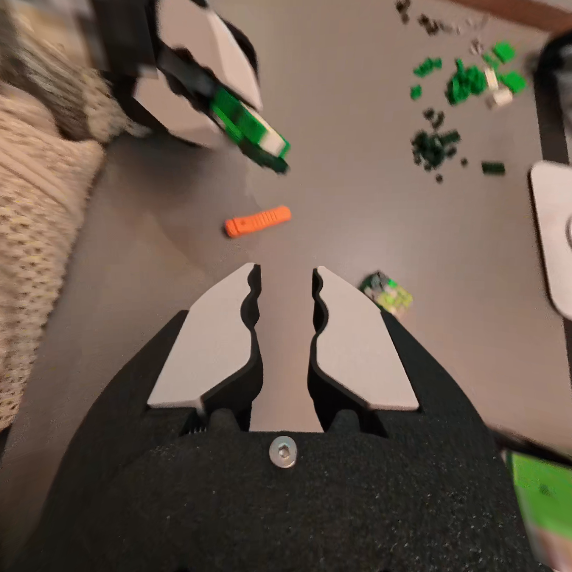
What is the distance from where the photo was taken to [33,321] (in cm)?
19.2

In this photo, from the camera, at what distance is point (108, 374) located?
0.700 ft

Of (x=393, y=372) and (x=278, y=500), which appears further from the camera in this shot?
(x=393, y=372)

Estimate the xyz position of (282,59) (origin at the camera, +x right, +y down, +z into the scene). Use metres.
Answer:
(-0.005, -0.300, 0.319)

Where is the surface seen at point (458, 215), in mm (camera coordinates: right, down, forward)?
(224, -92, 311)

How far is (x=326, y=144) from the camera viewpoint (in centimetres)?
30.2

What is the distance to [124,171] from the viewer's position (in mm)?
254

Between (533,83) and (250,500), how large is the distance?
64.6cm

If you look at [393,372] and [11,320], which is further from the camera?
[11,320]

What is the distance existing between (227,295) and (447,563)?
8.9cm

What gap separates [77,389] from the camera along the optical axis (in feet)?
0.68

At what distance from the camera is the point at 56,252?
0.634ft

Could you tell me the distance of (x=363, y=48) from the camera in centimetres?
34.5

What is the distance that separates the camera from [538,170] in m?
0.34

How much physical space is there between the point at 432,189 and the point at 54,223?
1.311ft

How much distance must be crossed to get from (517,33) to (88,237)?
2.366 ft

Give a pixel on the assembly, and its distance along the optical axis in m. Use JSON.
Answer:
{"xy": [253, 133], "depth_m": 0.130}

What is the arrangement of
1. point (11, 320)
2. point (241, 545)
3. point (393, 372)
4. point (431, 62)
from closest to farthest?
point (241, 545) → point (393, 372) → point (11, 320) → point (431, 62)

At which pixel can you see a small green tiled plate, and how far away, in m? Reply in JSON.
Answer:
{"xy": [388, 294], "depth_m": 0.254}

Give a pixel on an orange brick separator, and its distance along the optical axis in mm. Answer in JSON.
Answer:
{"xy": [258, 221], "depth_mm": 260}
